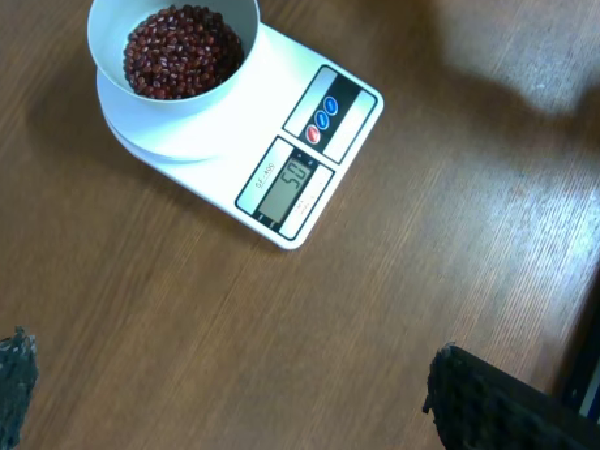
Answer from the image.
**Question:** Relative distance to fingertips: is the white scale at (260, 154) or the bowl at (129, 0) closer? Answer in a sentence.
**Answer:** The fingertips lie closer to one of the white scale and the bowl: the white scale.

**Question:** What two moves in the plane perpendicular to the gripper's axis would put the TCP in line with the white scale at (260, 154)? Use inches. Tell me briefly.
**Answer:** It's 0.7 in to the right and 1.3 in down.

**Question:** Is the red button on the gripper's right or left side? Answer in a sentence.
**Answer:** Horizontally, the red button is offset from the gripper to the right.

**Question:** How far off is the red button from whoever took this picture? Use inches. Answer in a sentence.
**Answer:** Measured from the camera, the red button is 13.5 in away.

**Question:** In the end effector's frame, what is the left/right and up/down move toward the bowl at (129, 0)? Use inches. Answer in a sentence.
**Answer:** Move the gripper 3.3 in to the left and 3.1 in up.

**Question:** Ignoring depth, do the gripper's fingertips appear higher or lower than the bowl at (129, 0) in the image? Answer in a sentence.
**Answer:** In the image, the gripper's fingertips appear lower than the bowl at (129, 0).

